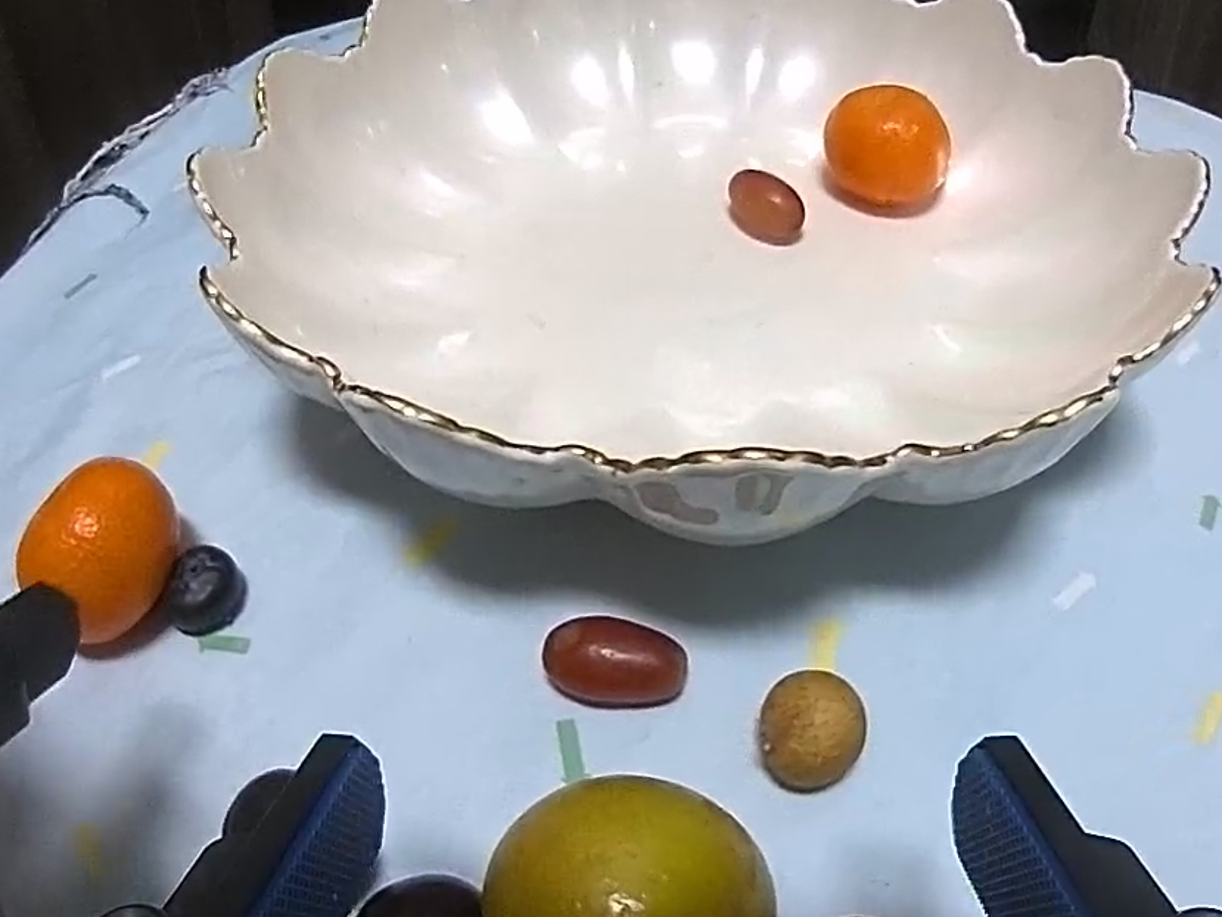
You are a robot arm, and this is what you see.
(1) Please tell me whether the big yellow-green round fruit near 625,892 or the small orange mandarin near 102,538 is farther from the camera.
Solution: small orange mandarin
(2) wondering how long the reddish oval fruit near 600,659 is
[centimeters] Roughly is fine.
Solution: 3
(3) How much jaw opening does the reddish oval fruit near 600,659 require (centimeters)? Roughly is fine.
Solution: 2
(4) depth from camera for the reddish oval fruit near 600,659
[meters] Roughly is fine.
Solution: 0.18
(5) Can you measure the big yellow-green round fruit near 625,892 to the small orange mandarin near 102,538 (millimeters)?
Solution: 142
